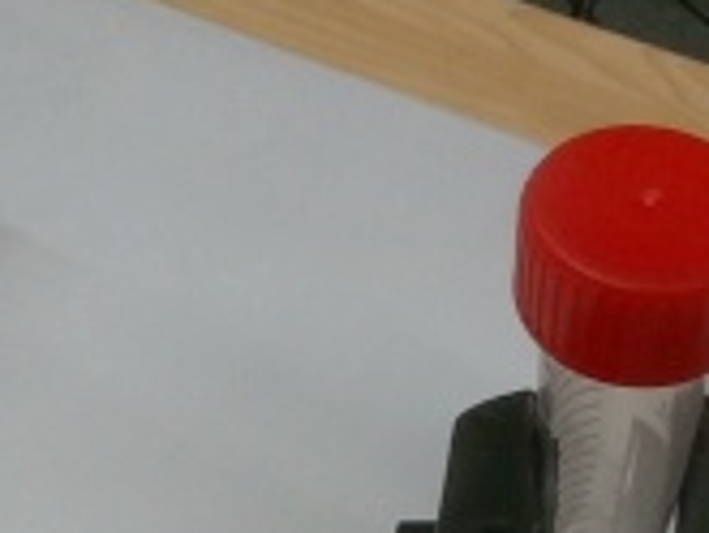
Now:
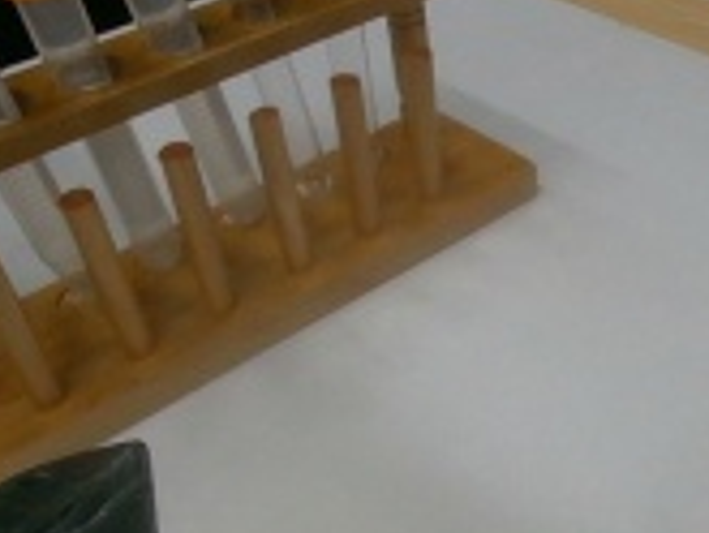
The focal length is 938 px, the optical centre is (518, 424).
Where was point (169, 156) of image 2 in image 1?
out of view
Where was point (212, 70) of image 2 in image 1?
out of view
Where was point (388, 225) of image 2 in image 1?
out of view
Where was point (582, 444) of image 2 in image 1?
out of view
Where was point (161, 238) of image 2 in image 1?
out of view
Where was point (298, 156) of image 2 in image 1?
out of view
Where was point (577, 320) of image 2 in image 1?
out of view
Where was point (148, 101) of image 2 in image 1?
out of view
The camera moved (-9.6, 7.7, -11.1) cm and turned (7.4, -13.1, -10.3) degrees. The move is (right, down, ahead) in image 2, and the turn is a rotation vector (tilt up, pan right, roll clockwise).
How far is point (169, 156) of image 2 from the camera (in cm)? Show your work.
Same point in image 1: out of view, so can't triangulate
Depth by eye ≈ 26.5 cm
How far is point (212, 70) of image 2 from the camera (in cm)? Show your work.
Same point in image 1: out of view, so can't triangulate
Depth by eye ≈ 28.4 cm
